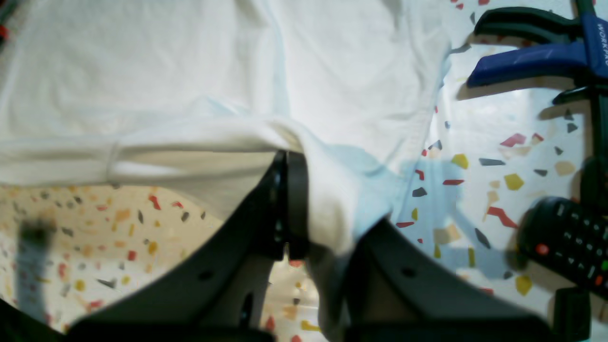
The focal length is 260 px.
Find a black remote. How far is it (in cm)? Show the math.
Location: (570, 242)
Endpoints: (558, 272), (591, 212)
Size in the image = √((591 − 558)² + (272 − 212)²) = 68 px
Physical size ≈ 4.8 cm
Depth = focal length × physical size / size in the image = 260 × 4.8 / 68 = 18.4 cm
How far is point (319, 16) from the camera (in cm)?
28.5
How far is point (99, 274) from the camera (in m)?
0.268
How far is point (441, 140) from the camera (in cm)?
22.7
